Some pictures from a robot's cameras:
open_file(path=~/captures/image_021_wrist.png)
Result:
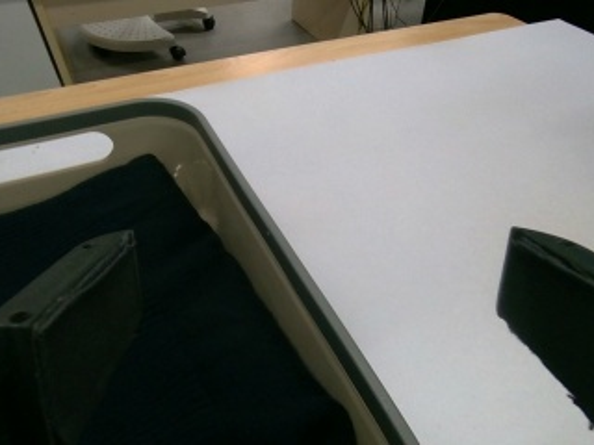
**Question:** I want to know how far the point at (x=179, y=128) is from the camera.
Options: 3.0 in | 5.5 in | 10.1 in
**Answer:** 10.1 in

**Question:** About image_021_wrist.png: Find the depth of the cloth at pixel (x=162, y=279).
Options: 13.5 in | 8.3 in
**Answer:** 8.3 in

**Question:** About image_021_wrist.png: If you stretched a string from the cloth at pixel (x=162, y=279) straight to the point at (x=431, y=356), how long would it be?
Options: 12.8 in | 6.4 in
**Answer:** 6.4 in

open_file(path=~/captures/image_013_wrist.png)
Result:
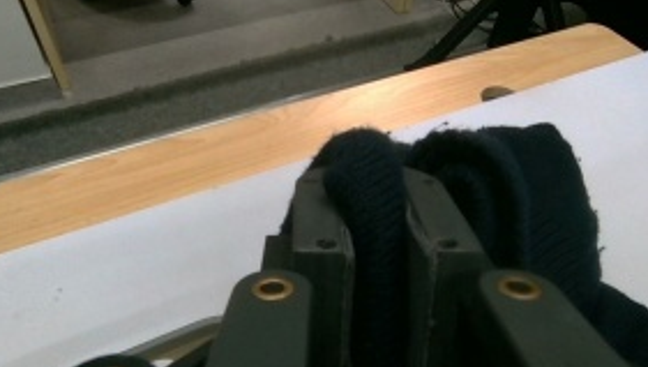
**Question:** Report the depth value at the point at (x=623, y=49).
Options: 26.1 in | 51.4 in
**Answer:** 26.1 in

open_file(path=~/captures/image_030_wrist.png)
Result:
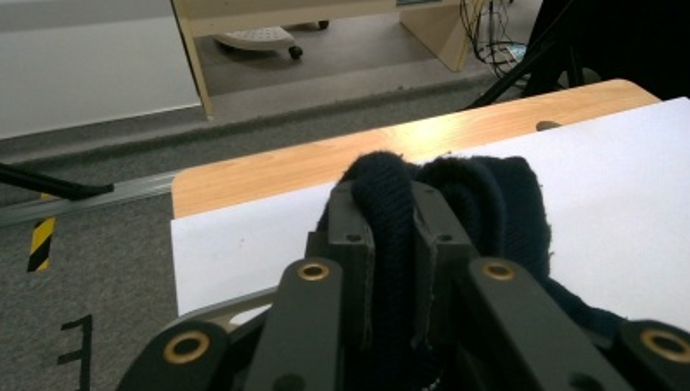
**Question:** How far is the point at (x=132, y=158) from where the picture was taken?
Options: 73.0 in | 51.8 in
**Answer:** 51.8 in

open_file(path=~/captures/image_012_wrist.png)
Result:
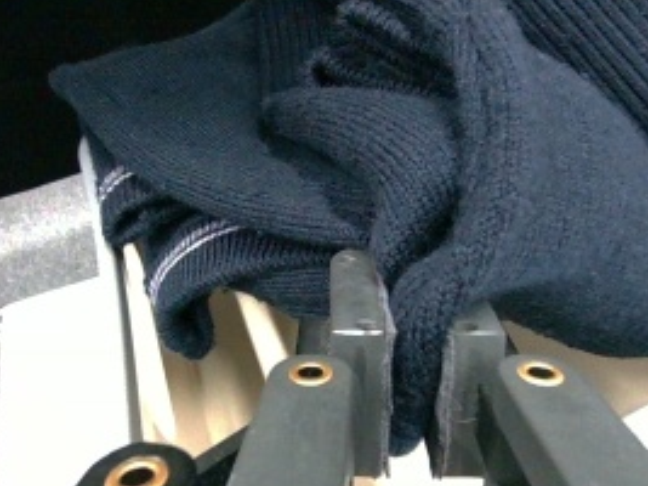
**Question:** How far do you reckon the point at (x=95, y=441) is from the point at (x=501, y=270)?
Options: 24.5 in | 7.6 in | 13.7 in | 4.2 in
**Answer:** 7.6 in

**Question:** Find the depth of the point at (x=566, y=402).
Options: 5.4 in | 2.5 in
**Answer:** 2.5 in

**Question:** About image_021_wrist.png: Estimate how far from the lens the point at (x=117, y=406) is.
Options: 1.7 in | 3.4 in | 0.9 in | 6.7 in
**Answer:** 6.7 in

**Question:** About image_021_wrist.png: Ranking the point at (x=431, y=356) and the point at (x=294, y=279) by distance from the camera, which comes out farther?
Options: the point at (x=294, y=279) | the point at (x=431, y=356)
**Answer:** the point at (x=431, y=356)

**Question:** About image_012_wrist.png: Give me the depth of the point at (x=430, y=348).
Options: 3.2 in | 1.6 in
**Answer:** 3.2 in

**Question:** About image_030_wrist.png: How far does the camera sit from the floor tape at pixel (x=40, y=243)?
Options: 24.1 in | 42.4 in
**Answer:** 42.4 in

